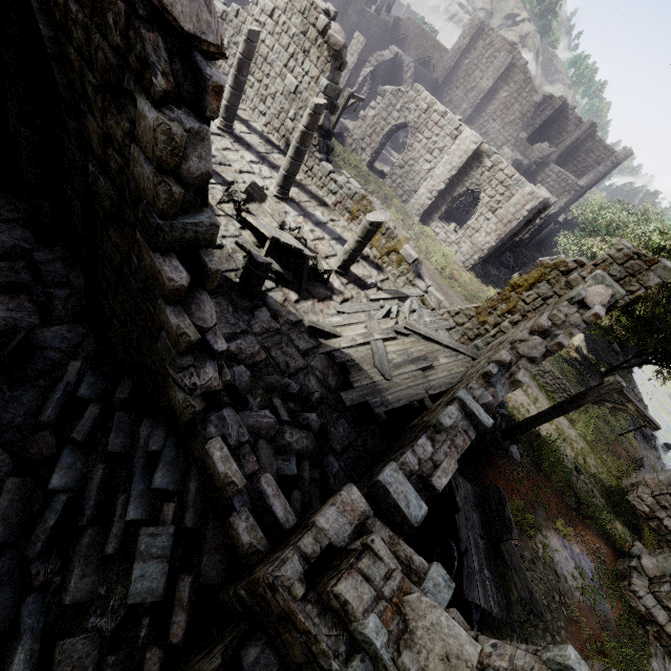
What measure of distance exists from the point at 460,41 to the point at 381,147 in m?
23.0

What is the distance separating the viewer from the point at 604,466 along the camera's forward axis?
15.8 meters

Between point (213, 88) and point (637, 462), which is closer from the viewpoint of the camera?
point (213, 88)

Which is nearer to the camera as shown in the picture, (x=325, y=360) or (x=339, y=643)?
(x=339, y=643)

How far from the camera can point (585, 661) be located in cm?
241

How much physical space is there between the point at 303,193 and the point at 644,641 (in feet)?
60.6

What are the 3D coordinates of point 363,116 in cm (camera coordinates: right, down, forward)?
(199, -1568, 2406)

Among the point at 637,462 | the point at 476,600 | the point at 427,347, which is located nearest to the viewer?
the point at 476,600

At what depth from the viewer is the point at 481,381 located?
24.1 ft

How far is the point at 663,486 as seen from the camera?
14773 mm

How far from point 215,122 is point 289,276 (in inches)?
304

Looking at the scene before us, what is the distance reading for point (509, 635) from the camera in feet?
24.8

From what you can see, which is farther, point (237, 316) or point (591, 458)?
point (591, 458)

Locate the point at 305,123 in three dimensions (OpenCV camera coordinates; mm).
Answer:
(-909, -6457, 10203)

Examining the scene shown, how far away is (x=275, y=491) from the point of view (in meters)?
4.39

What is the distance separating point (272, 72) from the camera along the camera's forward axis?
44.9ft

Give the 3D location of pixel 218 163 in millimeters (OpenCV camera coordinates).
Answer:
(-3925, -5791, 11266)

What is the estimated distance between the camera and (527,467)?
41.2 feet

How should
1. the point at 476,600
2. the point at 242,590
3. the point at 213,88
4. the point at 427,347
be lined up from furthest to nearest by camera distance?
the point at 427,347 → the point at 476,600 → the point at 242,590 → the point at 213,88

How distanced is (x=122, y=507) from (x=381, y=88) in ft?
89.0

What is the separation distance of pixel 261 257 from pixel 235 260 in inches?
55.7

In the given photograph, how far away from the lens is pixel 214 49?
2.87 m

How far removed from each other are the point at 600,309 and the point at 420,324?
14.3ft
